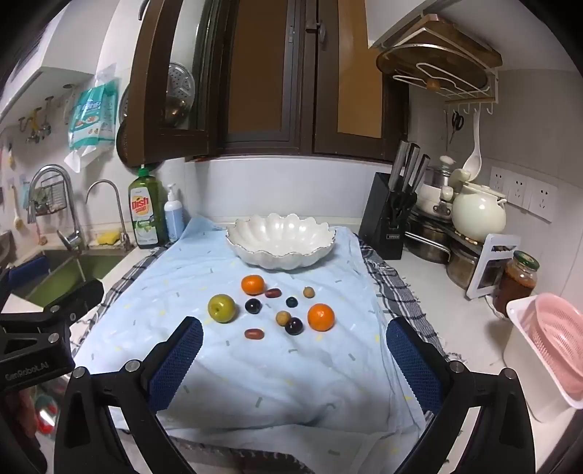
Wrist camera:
How wide does the hand have to open to take the green apple-like fruit at (221, 306)?
=> 1.9 inches.
How far is the green apple-like fruit at (221, 306) away from the white scalloped bowl at (272, 242)?
=> 13.2 inches.
Please compare the light blue towel at (328, 399) and the white scalloped bowl at (272, 242) and say which is nearer to the camera.
=> The light blue towel.
Farther one, the green dish soap bottle at (146, 208) or the green apple-like fruit at (221, 306)?
=> The green dish soap bottle.
